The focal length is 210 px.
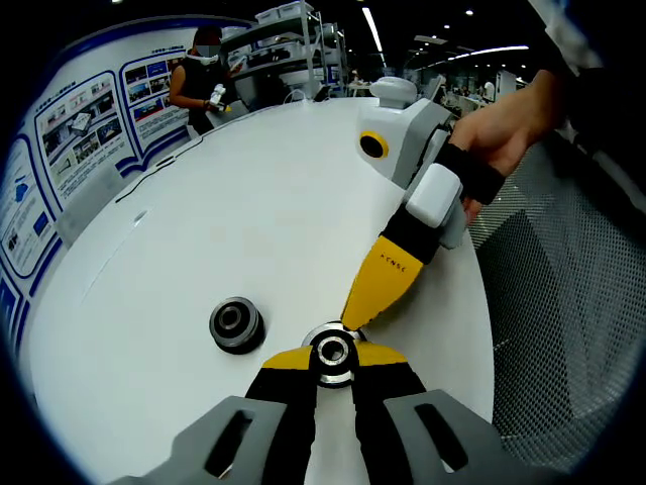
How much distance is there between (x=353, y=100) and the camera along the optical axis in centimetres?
114.2

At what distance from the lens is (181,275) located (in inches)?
8.00

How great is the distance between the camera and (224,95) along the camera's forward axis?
109.7cm

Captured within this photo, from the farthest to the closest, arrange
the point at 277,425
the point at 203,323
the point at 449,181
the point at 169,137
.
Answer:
the point at 169,137 → the point at 203,323 → the point at 449,181 → the point at 277,425

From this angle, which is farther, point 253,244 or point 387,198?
point 387,198

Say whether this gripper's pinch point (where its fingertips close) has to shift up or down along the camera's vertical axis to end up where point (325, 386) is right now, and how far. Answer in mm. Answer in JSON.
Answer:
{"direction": "down", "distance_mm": 24}

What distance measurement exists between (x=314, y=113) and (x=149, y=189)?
725 mm

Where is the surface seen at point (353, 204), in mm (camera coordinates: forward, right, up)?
(261, 31, 54)

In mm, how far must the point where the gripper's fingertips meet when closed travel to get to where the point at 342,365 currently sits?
12

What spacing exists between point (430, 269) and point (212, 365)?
0.669 ft

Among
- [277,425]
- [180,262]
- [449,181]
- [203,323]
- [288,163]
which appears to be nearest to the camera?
[277,425]

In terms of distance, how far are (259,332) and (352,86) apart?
207.94 inches

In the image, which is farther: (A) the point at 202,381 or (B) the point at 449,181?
(A) the point at 202,381

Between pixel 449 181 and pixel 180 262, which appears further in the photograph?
pixel 180 262

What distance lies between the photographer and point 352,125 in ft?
1.86

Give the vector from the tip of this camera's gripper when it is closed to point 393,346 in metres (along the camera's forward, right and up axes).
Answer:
(0.020, 0.042, -0.011)

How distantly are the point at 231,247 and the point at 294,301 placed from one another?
0.362ft

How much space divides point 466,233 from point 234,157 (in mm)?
532

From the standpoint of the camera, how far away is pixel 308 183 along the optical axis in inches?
12.34

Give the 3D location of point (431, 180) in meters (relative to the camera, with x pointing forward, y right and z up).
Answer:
(0.100, 0.054, 0.036)

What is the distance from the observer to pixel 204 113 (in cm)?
105.9

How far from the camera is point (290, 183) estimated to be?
0.32 m

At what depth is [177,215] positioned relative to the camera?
30.4 cm

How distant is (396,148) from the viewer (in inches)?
5.12

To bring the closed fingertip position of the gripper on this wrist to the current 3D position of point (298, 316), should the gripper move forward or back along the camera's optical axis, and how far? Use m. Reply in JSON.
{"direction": "forward", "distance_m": 0.045}

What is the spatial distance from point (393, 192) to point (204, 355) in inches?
11.22

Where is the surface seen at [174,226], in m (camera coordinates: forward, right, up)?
(0.280, -0.250, 0.034)
